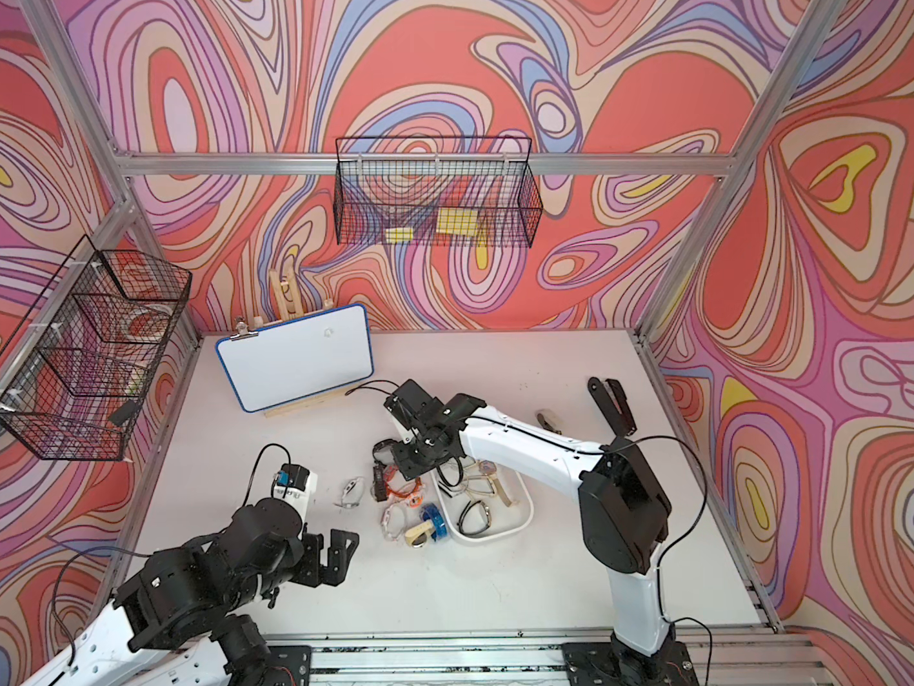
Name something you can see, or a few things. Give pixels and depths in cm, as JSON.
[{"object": "white pink kids watch", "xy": [391, 520], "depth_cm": 90.5}, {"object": "blue framed whiteboard", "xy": [294, 359], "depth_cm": 91.2}, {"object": "dark brown leather watch", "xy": [379, 483], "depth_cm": 90.6}]
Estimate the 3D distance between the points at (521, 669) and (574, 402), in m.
0.565
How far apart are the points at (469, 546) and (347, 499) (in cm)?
25.0
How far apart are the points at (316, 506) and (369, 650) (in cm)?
27.1
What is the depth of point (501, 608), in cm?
82.1
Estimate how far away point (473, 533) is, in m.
0.885
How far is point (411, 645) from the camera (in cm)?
78.1
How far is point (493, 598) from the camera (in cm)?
83.0
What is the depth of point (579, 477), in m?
0.517
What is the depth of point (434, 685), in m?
0.741
